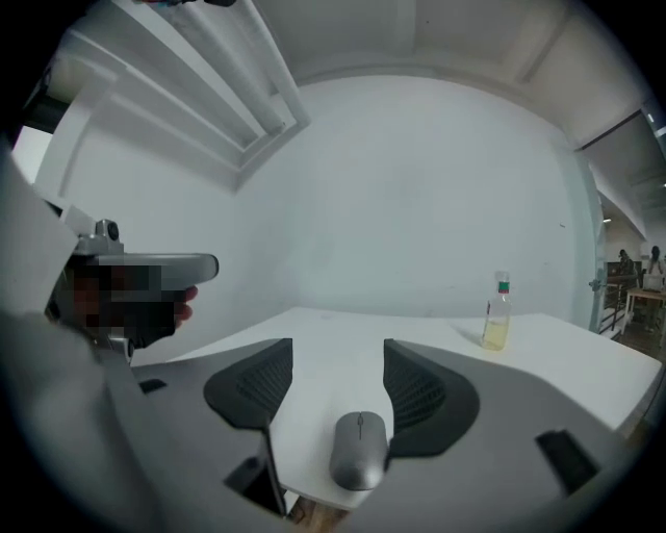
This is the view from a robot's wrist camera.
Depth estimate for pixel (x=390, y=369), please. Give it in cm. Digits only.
8.4
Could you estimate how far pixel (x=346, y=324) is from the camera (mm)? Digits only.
521
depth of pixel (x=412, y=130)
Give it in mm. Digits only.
656
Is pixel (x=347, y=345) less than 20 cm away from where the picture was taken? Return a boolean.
false
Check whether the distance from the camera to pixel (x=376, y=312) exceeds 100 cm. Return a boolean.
false
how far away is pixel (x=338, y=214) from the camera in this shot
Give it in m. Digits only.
0.753
